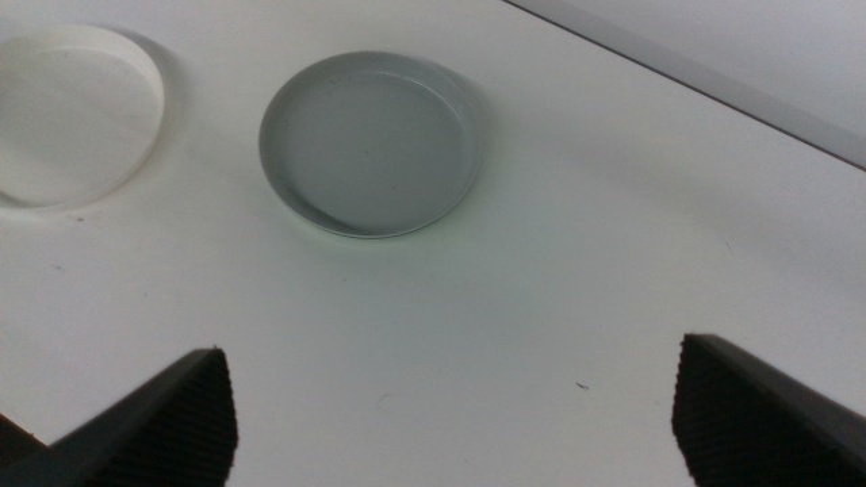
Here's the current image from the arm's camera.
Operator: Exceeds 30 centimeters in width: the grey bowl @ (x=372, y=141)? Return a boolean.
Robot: False
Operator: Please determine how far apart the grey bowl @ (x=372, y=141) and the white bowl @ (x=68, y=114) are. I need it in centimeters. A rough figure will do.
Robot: In the real scene, the grey bowl @ (x=372, y=141) and the white bowl @ (x=68, y=114) are separated by 26 centimeters, point to point.
